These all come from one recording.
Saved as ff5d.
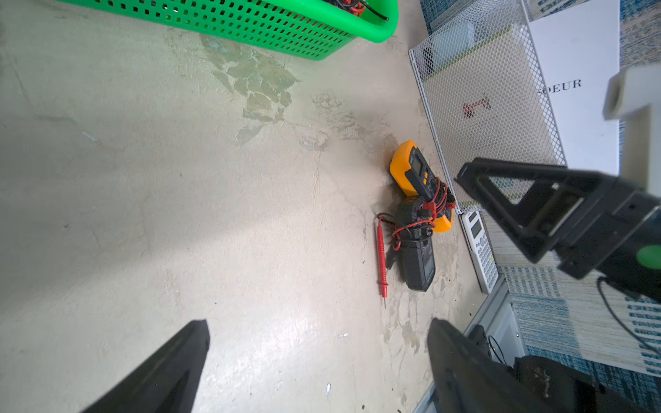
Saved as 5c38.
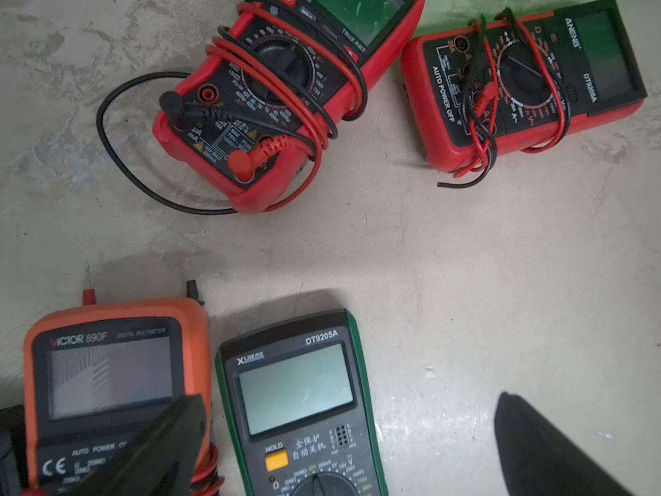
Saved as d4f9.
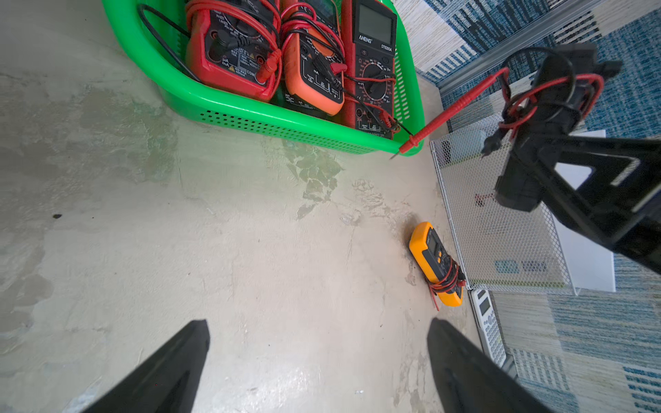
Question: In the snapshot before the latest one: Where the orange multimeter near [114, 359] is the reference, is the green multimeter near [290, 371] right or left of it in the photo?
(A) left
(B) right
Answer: B

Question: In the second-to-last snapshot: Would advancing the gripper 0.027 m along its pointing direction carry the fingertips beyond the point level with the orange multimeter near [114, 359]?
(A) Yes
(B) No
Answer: B

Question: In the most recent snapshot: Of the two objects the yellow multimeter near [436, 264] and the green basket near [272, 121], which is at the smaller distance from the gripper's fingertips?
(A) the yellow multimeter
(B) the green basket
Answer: B

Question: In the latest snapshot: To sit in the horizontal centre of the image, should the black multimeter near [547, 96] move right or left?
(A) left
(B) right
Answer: A

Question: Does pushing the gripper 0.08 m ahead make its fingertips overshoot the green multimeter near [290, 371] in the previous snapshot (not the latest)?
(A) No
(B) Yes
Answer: B

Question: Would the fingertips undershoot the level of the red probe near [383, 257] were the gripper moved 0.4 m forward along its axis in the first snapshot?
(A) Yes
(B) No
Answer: B

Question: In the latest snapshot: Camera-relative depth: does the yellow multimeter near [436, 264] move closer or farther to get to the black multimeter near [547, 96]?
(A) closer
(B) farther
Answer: A

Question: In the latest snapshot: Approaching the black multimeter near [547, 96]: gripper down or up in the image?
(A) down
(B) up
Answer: B

